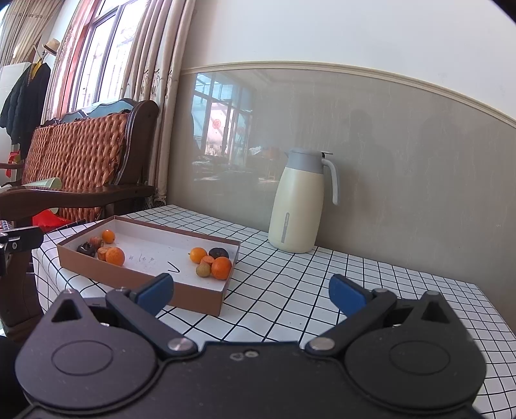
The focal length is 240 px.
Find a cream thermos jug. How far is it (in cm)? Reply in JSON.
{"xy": [298, 201], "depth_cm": 59.7}
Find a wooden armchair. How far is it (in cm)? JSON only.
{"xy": [99, 159], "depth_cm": 80.8}
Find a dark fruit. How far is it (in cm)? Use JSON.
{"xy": [213, 250], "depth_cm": 50.7}
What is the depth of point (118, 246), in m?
0.490
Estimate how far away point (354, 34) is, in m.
0.562
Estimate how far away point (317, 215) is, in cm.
61.8
